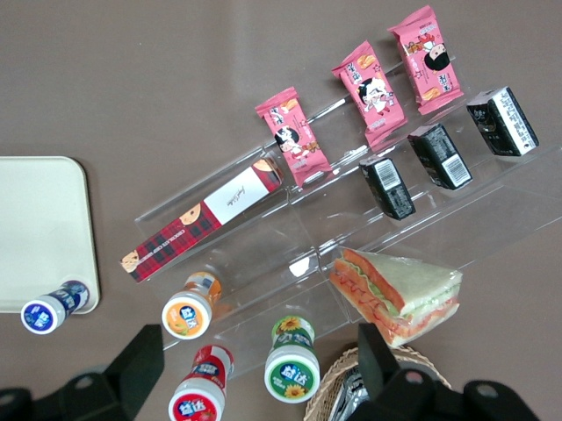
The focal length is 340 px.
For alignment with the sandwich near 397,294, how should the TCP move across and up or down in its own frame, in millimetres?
107 right; 37 down

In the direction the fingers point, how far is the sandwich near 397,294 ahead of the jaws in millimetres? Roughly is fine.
135

